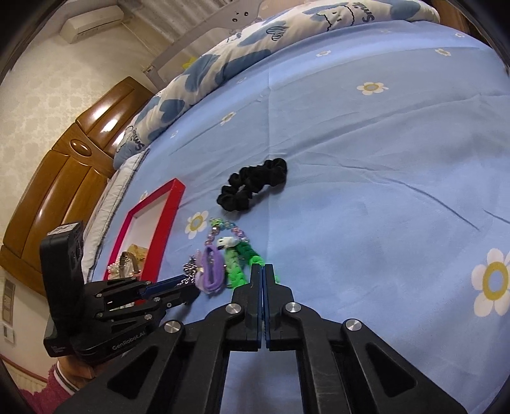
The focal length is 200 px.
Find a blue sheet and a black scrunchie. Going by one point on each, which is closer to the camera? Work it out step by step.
Blue sheet: at (386, 227), depth ≈ 12.7 cm
Black scrunchie: at (271, 173), depth ≈ 20.4 cm
Compare the depths: 12.7 < 20.4
Answer: blue sheet
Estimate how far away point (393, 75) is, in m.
0.21
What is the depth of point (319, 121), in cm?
24.1
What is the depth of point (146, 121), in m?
0.81
